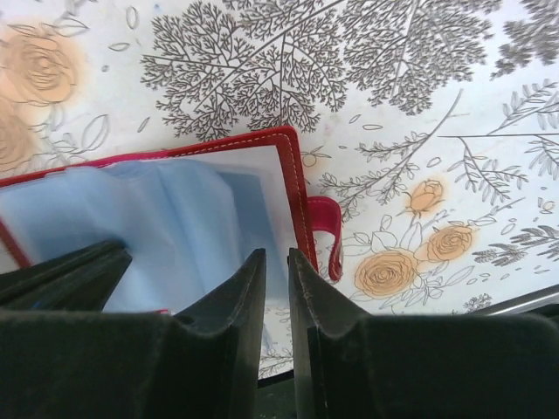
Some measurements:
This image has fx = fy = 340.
farther object (the spot at (289, 106) | the spot at (295, 242))	the spot at (295, 242)
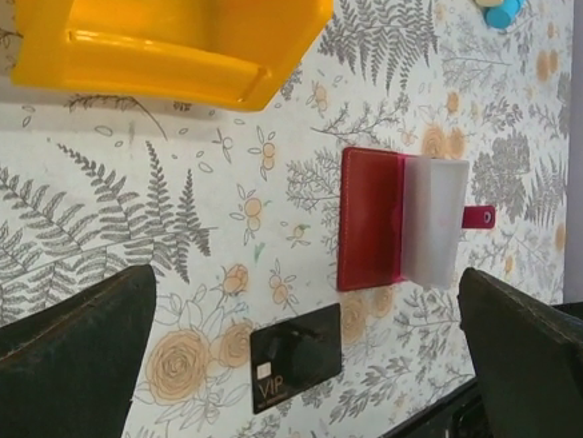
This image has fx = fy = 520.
farther object (the spot at (564, 23) | the spot at (64, 250))	the spot at (564, 23)
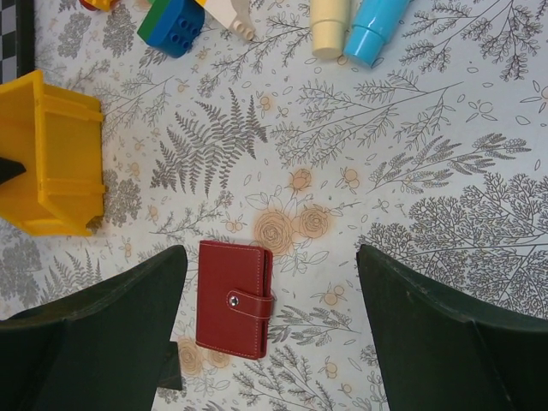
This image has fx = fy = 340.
farther object (the spot at (91, 15) | the spot at (225, 139))	the spot at (91, 15)
